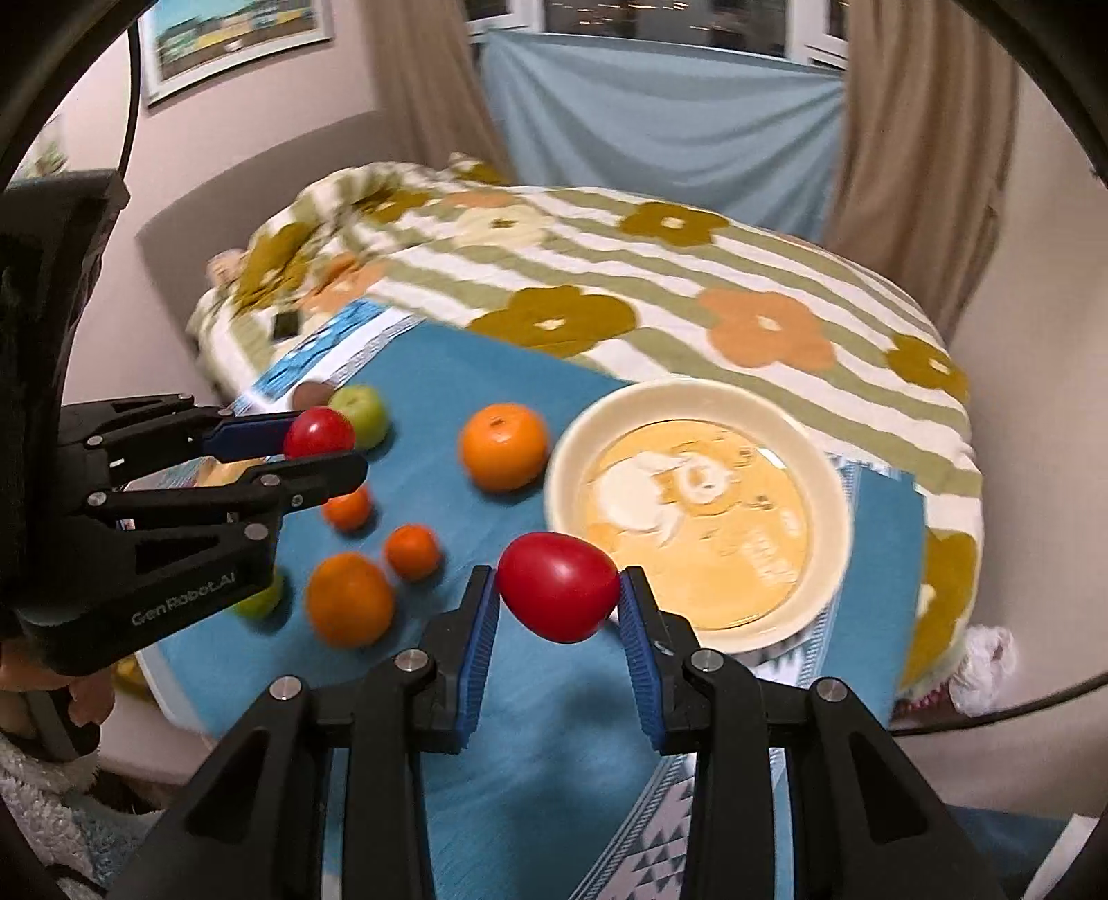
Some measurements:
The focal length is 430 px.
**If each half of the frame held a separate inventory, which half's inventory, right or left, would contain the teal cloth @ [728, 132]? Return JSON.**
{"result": "right"}

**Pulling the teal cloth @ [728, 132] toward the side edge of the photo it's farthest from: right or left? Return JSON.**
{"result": "left"}

